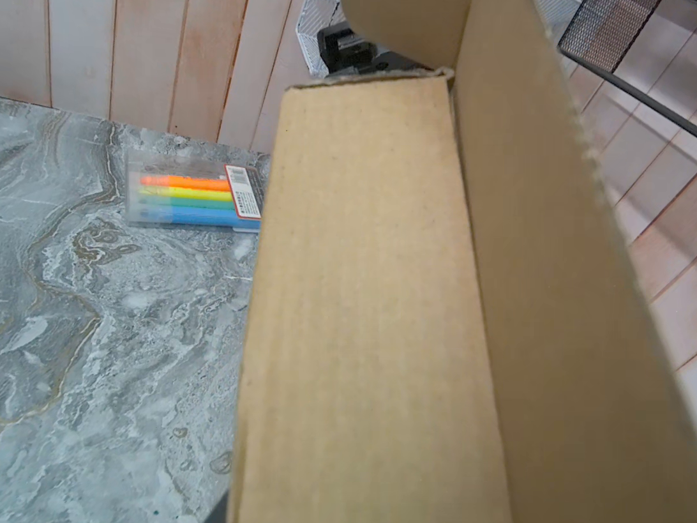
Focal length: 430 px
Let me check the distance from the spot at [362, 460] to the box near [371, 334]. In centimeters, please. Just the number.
2.1
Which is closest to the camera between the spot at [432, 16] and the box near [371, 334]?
box near [371, 334]
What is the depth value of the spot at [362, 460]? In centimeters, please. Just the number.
7.2
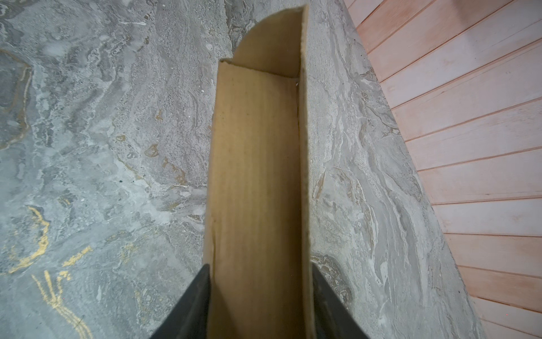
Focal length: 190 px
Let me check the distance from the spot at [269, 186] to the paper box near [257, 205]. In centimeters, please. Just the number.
1.1
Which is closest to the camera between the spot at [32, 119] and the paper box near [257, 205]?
paper box near [257, 205]
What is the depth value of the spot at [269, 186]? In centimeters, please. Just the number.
9.7
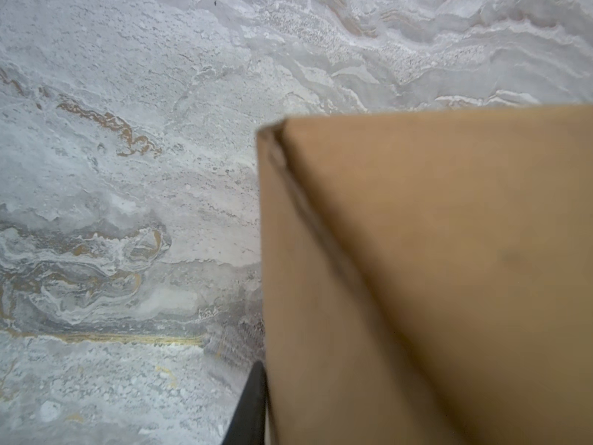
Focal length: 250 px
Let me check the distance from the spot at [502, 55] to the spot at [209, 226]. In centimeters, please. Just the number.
27.7
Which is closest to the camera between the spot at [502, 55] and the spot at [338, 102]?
spot at [338, 102]
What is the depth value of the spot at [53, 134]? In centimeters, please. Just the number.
14.8
